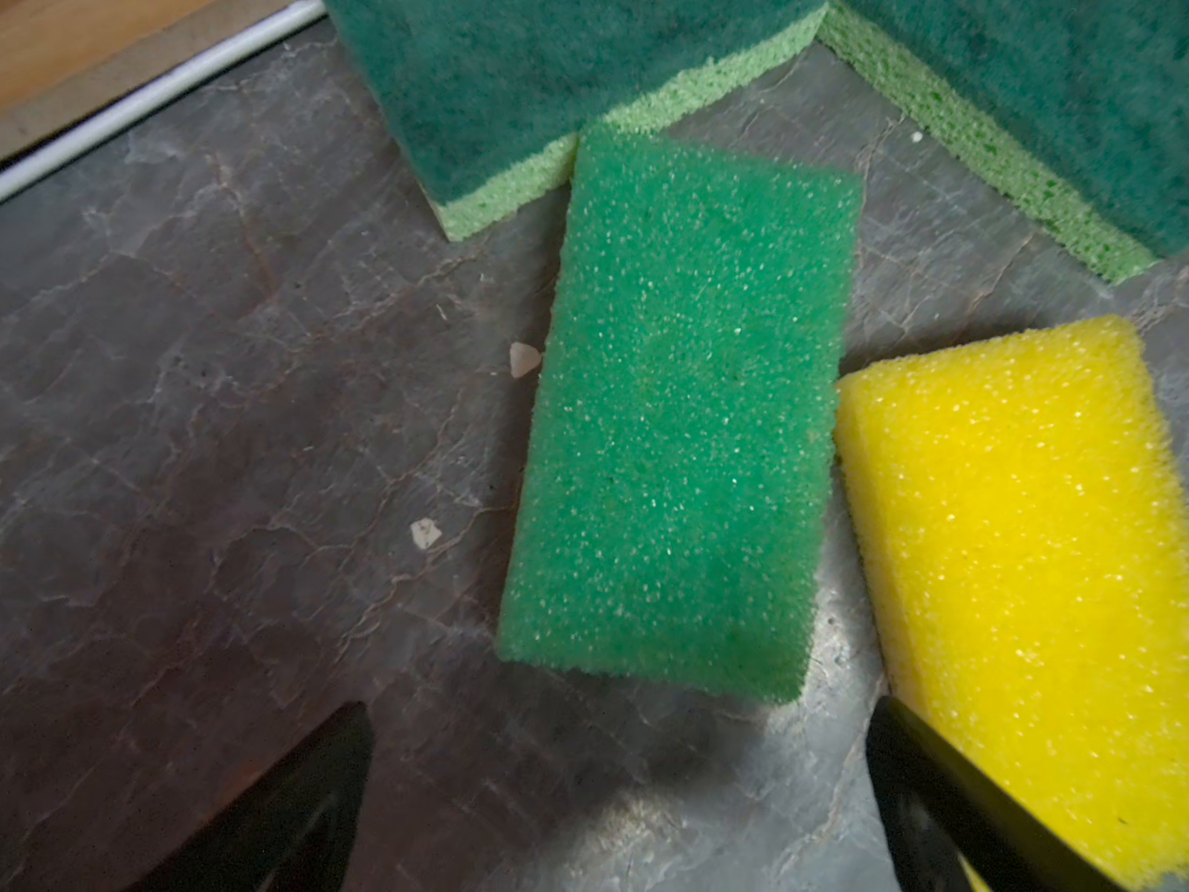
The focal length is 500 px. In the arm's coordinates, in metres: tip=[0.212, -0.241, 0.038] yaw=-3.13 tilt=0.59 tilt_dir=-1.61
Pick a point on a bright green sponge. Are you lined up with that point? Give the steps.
Bright green sponge: at (682, 417)
Spot straight below the gripper: (609, 677)
Gap right in the picture ≈ 0.017 m
Gap up in the picture ≈ 0.058 m
Picture right, in the arm's axes = (cos(yaw), sin(yaw)) = (cos(-3.13), sin(-3.13)) = (-1.000, -0.012)
Picture up, in the arm's axes = (-sin(yaw), cos(yaw)) = (0.012, -1.000)
Move = gap right × picture right + gap up × picture up = 0.017 × (-1.000, -0.012) + 0.058 × (0.012, -1.000) = (-0.016, -0.058) m
Target = tip + move = (0.212, -0.241) + (-0.016, -0.058) = (0.196, -0.299) m
Length of the move = √((-0.016)² + (-0.058)²) = 0.060 m
Lined up (within 0.02 m)? 0.060 ≥ 0.02, so no
